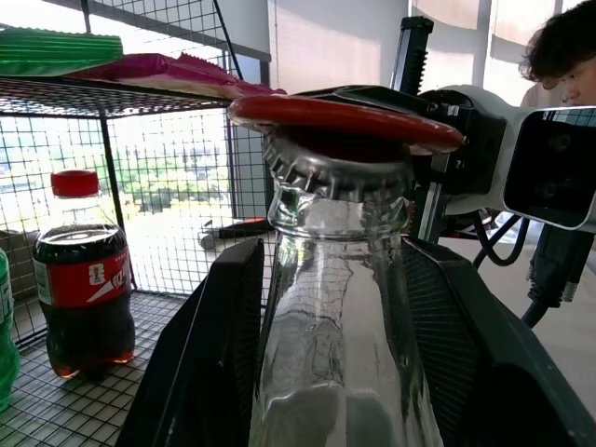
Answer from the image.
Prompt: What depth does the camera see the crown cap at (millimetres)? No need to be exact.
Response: 71

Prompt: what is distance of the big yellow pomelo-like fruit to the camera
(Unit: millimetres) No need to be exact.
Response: Can't see any big yellow pomelo-like fruit.

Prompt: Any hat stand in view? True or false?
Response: False.

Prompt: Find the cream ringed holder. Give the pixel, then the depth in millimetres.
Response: Cream ringed holder not found.

